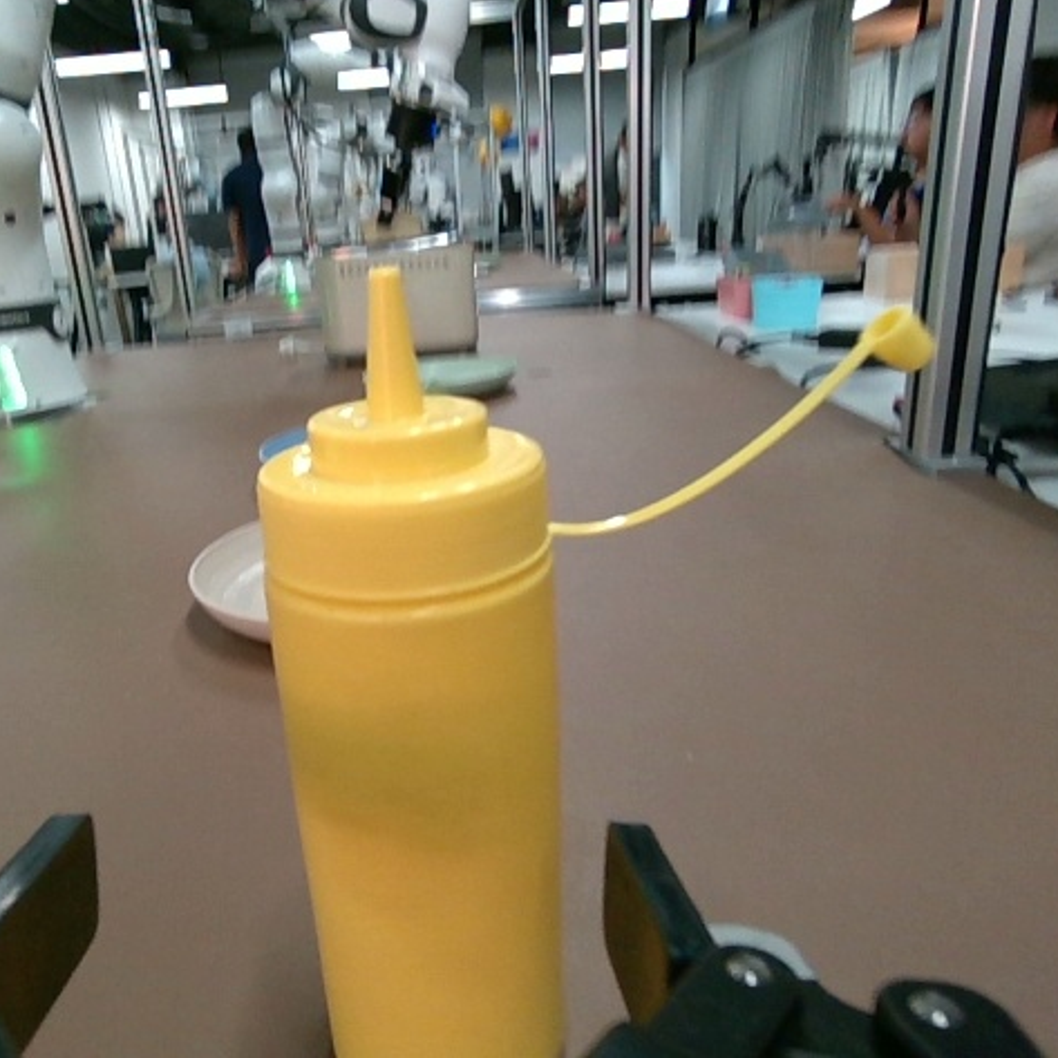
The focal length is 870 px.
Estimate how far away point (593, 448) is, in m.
0.793
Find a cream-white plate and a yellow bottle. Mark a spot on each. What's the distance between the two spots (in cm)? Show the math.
Cream-white plate: pixel (227, 571), depth: about 53.6 cm
Yellow bottle: pixel (405, 520), depth: about 15.6 cm
Offset in the image plane: about 11.8 cm
Depth offset = 53.6 - 15.6 = 38.0 cm
Straight-line distance = sqrt(offset in the image plane^2 + depth offset^2) = sqrt(11.8^2 + 38.0^2) = 39.8 cm
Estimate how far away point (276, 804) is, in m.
0.337
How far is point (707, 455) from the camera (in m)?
0.737
